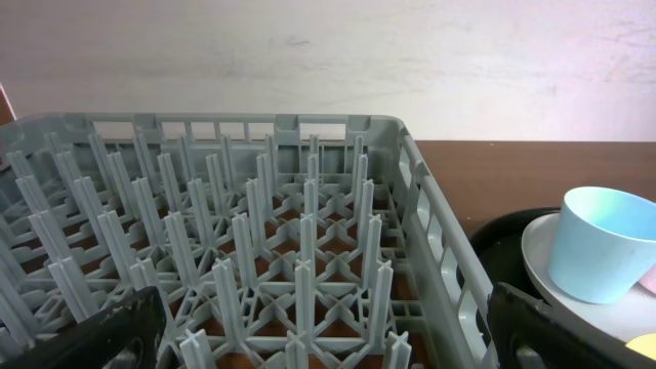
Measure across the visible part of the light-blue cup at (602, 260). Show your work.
Real size ≈ 10.5 cm
Edges: (593, 303), (617, 191)
Apparent size = √((617 − 593)² + (303 − 191)²) = 115 px
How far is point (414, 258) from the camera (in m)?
0.312
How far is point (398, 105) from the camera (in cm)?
60.7
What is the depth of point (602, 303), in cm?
29.9
